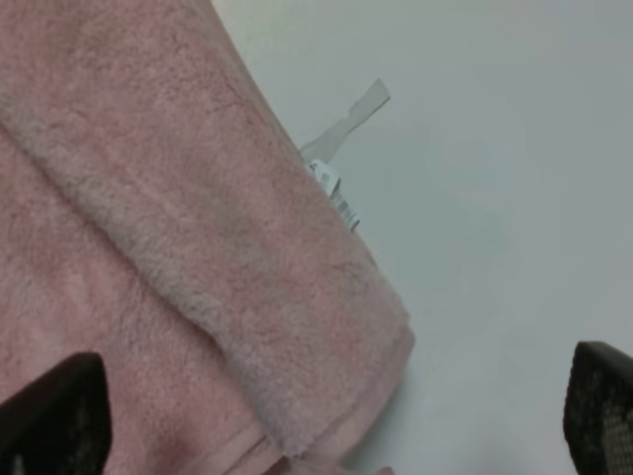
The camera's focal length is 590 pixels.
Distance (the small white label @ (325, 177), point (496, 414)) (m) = 0.108
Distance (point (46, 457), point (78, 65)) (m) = 0.097
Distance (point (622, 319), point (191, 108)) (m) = 0.180
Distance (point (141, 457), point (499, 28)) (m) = 0.188
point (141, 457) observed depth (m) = 0.181
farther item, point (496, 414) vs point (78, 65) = point (496, 414)
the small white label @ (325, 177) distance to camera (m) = 0.204
